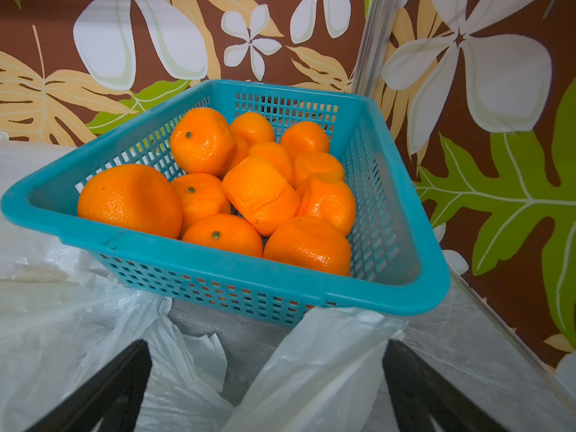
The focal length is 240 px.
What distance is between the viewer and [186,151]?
0.827 feet

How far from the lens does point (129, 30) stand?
33.1 cm

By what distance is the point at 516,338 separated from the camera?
0.28 metres

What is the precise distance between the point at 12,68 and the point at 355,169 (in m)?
0.51

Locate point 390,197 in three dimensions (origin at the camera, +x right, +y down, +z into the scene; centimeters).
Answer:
(7.6, -1.3, 19.1)

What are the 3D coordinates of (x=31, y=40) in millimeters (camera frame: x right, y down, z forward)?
(-360, -229, 305)

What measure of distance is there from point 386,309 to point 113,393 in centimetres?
10.6

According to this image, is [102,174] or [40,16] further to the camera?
[40,16]

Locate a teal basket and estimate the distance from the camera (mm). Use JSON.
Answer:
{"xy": [404, 287], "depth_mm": 120}

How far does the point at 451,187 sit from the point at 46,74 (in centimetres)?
59.8

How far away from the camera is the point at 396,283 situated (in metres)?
0.15

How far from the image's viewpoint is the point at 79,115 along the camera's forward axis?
0.37 meters

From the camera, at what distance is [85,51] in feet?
1.08

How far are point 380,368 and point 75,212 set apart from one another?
0.711 feet

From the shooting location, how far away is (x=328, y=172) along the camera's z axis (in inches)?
11.43

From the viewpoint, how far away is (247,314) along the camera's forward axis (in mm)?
180

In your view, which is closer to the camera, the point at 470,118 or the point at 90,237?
the point at 90,237

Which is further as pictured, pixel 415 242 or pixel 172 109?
pixel 172 109
